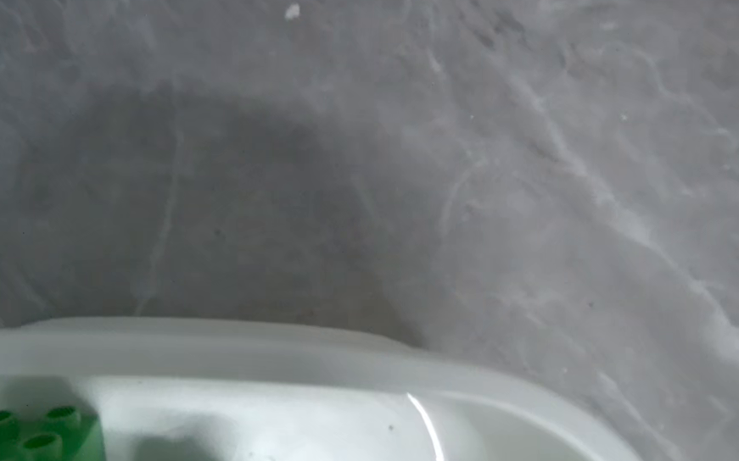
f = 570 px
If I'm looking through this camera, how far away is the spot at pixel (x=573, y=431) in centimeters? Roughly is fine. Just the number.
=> 9
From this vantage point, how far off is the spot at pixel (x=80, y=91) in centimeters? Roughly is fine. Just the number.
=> 13
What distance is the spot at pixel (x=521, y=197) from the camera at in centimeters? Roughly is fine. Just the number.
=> 15
